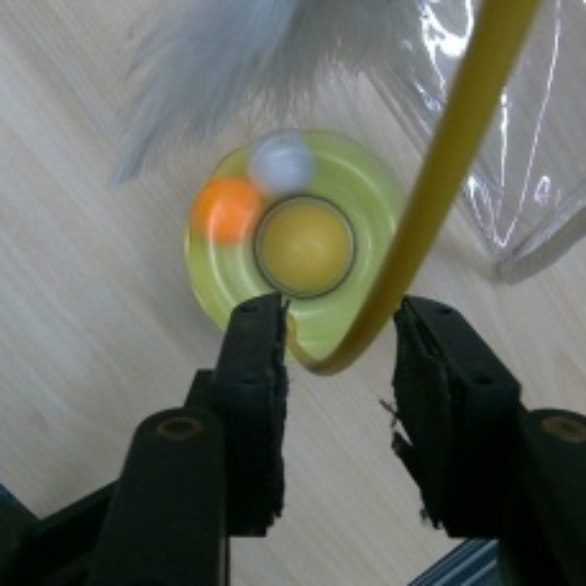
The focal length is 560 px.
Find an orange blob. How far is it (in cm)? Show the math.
Position in the image: (229, 203)
Opposite edges: (213, 241), (239, 180)
Apparent size = √((239 - 213)² + (241 - 180)²) = 66 px
Real size ≈ 2.3 cm
Depth = focal length × real size / apparent size = 560 × 2.3 / 66 = 19.5 cm
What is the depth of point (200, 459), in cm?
6.6
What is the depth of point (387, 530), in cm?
29.7
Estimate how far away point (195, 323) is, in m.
0.256
